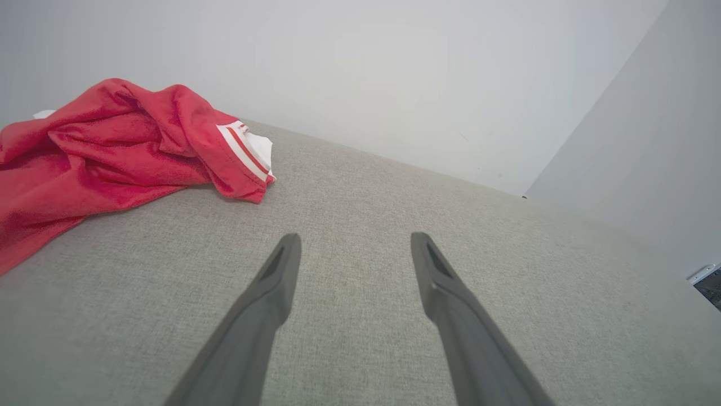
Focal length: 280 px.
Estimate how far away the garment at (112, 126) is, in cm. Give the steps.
Real size ≈ 10.8 cm
Edge pixels: (100, 82), (135, 206)
Apparent size = √((135 - 100)² + (206 - 82)²) = 129 px
Distance from the camera = focal length · real size / apparent size = 280 · 10.8 / 129 = 23.4 cm
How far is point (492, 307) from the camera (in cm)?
25.3
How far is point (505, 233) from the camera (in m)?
0.357
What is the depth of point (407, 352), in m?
0.200
